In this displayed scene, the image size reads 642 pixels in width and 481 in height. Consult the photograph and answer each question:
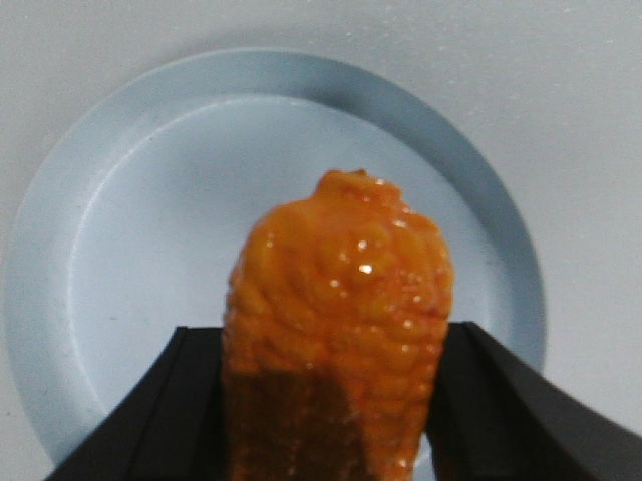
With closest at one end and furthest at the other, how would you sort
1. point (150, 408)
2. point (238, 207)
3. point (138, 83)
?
point (150, 408), point (138, 83), point (238, 207)

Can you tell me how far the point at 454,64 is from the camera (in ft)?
0.568

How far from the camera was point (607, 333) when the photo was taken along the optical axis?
0.180 meters

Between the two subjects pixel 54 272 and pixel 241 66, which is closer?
pixel 241 66

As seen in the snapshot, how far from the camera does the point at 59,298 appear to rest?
0.186m

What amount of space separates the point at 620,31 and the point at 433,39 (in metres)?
0.063

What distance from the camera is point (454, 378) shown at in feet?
0.311

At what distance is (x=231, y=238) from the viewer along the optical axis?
18.2 centimetres

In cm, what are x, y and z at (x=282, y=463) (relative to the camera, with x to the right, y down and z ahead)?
(-0.6, 4.3, 9.1)

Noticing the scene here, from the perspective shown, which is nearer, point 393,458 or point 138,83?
point 393,458

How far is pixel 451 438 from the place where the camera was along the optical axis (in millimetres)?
87

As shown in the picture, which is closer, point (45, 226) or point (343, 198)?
point (343, 198)

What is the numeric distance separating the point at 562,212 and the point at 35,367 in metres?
0.198

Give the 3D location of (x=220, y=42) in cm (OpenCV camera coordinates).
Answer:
(-3.5, -6.7, 17.8)

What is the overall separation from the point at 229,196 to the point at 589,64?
133mm

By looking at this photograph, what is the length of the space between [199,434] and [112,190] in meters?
0.125

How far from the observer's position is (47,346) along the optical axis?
0.609ft

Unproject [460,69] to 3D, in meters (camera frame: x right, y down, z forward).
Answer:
(0.050, -0.056, 0.173)

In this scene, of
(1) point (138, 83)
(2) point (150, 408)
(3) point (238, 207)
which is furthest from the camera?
(3) point (238, 207)

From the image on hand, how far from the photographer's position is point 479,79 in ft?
0.568

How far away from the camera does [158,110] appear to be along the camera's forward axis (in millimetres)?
170

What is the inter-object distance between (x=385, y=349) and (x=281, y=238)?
0.027 metres

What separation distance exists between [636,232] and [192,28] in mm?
174
